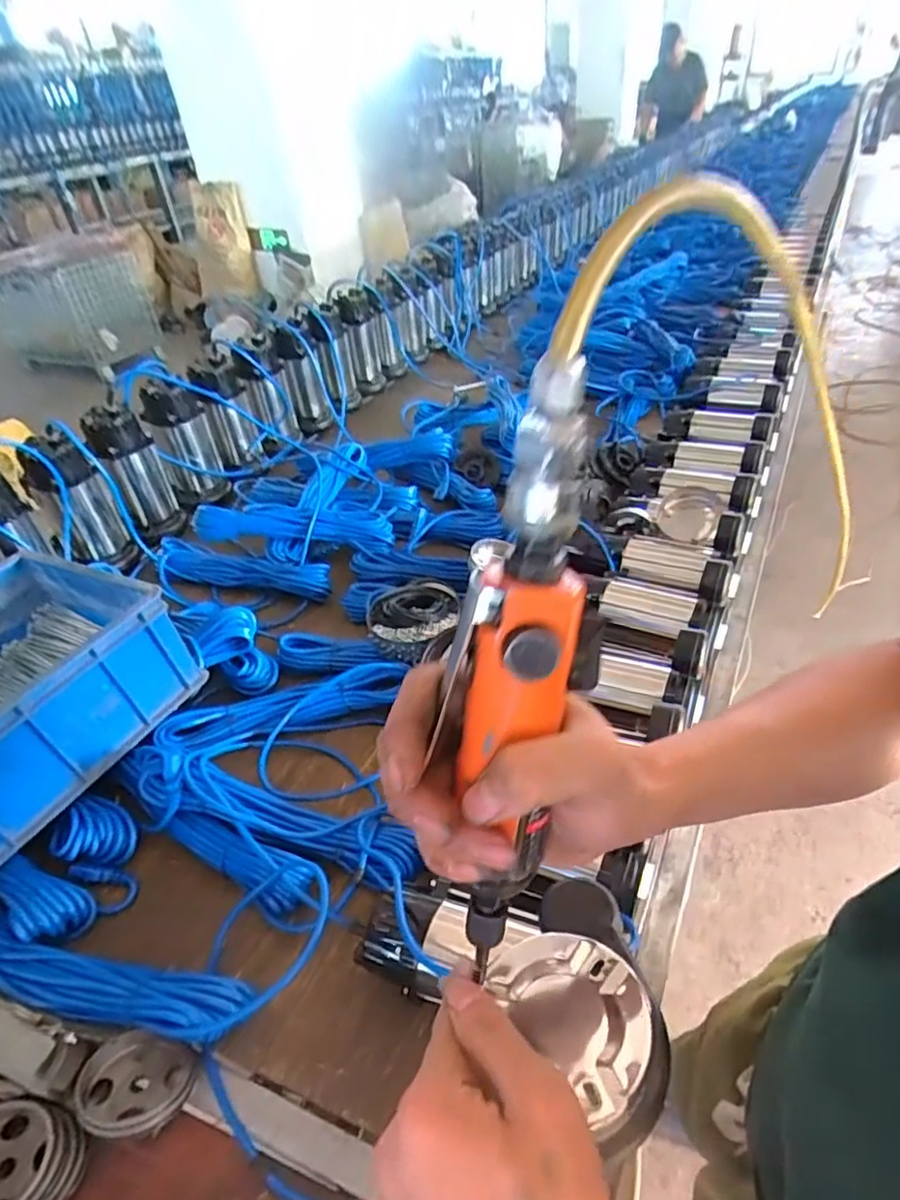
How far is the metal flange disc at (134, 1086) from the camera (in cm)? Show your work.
Edges: (72, 1086), (194, 1086)
Actual size across the line of sight ≈ 10.7 cm
Apparent size = 194 - 72 = 122 px
Focal length ≈ 640 px
Distance = focal length * actual size / apparent size = 640 * 10.7 / 122 = 56.1 cm
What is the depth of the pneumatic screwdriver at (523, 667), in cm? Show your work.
Edges: (578, 356), (480, 979)
Actual size across the line of sight ≈ 23.0 cm
Apparent size = sqrt((578 - 480)^2 + (979 - 356)^2) = 631 px
Distance = focal length * actual size / apparent size = 640 * 23.0 / 631 = 23.3 cm
